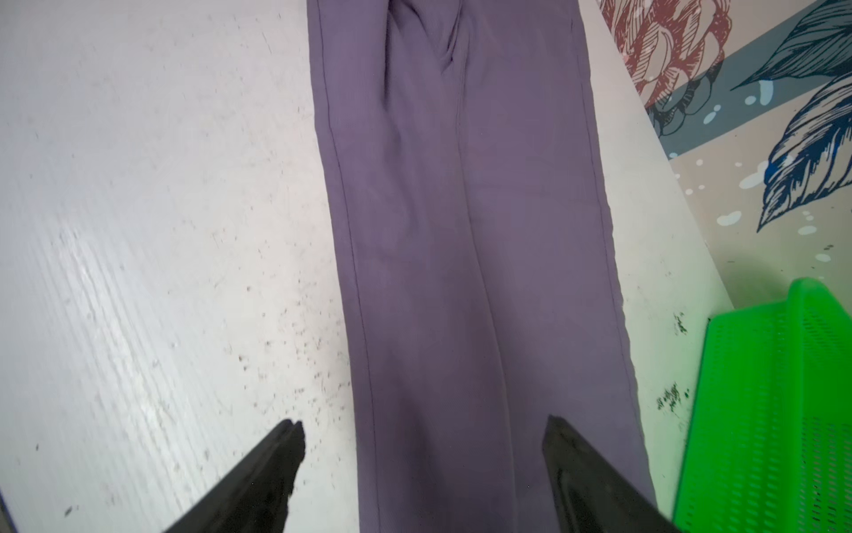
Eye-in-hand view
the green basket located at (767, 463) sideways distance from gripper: 319 mm right.
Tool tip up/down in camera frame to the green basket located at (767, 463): Down.
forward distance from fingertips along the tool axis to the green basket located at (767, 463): 110 mm.
